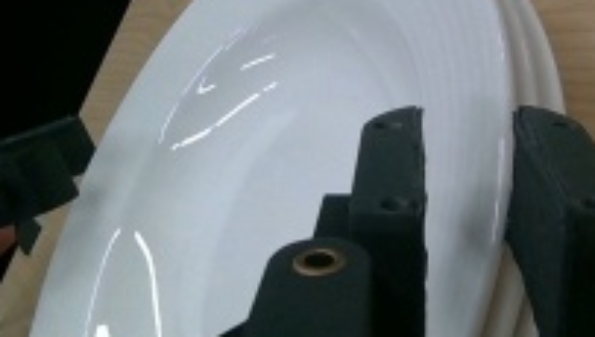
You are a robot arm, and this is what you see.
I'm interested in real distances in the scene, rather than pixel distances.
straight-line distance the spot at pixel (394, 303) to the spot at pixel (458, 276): 25mm
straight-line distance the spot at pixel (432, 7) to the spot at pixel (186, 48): 132mm
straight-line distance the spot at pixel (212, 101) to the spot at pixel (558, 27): 133mm
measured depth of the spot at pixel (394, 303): 76mm
